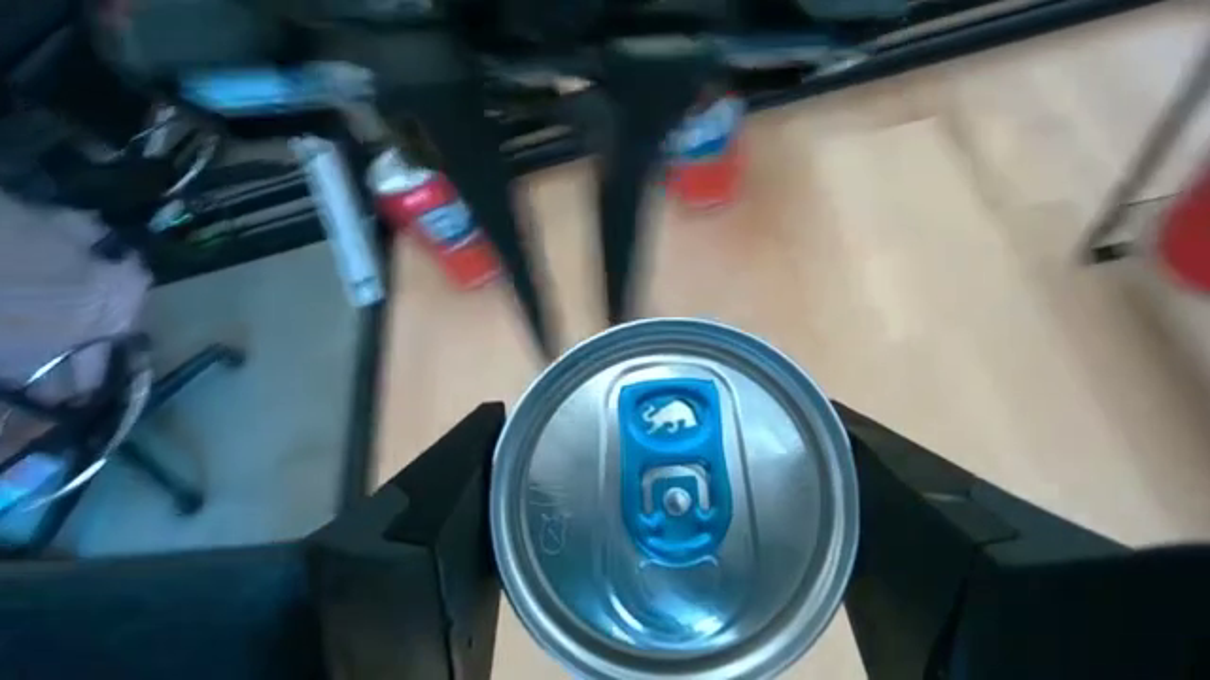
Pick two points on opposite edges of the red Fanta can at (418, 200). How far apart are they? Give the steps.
Physical size ≈ 12.8 cm
Opposite edges: (376, 158), (495, 277)
Size in pixels = √((495 - 376)² + (277 - 158)²) = 168 px
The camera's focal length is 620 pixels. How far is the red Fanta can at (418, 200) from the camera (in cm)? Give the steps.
Distance from the camera = focal length · physical size / size in pixels = 620 · 12.8 / 168 = 47.2 cm
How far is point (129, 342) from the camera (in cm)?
179.6
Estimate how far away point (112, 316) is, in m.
1.95
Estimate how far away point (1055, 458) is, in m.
0.34
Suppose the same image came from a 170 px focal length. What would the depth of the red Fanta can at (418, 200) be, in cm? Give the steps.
Distance from the camera = focal length · physical size / size in pixels = 170 · 12.8 / 168 = 13.0 cm
